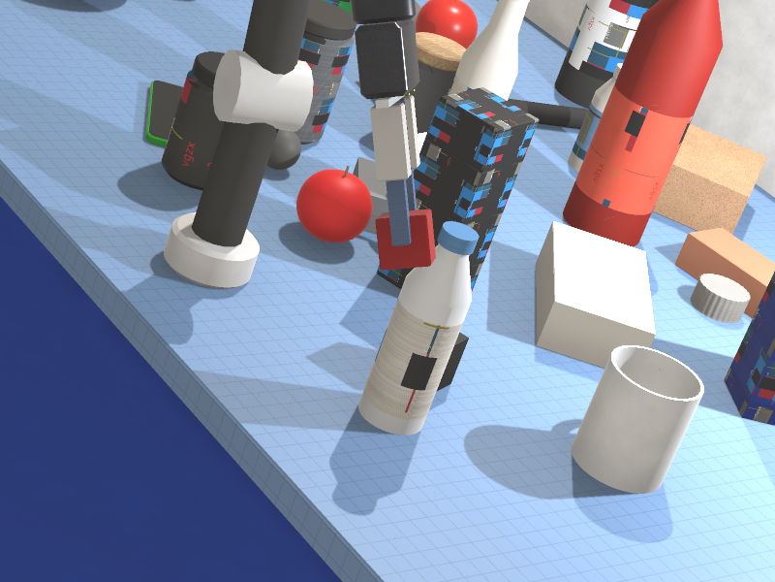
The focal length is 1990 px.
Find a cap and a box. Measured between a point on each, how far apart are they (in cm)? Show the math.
Cap: pixel (720, 298), depth ≈ 200.3 cm
Box: pixel (709, 181), depth ≈ 218.8 cm
Difference in the image plane ≈ 12.9 cm
Depth difference = 218.8 - 200.3 = 18.5 cm
Distance = √(difference in the image plane² + depth difference²) = √(12.9² + 18.5²) = 22.6 cm
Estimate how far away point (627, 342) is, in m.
1.821
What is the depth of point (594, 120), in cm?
222.9
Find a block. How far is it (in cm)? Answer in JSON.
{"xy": [409, 252], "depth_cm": 139.9}
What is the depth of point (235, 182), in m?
1.692
